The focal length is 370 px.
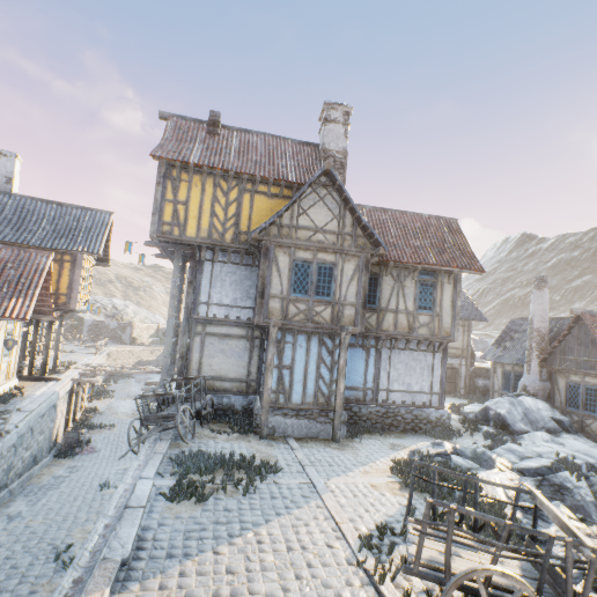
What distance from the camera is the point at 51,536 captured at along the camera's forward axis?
345 inches

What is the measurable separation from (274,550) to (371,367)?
32.7 ft

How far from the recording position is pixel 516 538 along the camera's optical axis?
6770mm

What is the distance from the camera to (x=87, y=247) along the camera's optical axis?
20.7 m

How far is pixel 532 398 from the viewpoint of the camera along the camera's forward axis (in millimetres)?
17895

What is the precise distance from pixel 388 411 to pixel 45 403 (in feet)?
45.7

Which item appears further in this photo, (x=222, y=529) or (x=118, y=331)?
(x=118, y=331)

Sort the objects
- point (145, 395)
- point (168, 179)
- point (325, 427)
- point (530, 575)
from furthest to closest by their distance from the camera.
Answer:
point (168, 179), point (325, 427), point (145, 395), point (530, 575)

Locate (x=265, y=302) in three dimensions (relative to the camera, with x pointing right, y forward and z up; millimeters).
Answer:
(-1160, 13439, -148)

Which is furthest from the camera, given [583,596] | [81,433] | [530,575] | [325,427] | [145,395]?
[81,433]

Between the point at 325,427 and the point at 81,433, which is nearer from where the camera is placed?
the point at 325,427

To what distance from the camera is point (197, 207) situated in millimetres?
14940

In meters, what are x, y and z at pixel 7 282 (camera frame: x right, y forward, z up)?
(-11.76, 15.51, 0.63)

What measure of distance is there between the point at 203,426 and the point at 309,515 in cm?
667

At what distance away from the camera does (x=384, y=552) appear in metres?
6.53

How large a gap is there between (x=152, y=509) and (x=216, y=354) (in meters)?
8.04

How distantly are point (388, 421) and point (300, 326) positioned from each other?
577 cm

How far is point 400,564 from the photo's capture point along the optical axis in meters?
6.22

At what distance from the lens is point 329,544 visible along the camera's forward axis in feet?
21.9

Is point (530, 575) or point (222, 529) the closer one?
point (530, 575)

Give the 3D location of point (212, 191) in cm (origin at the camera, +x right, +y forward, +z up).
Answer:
(-343, 1511, 430)

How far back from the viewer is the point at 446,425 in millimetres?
15574

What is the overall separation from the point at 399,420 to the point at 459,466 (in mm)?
5421
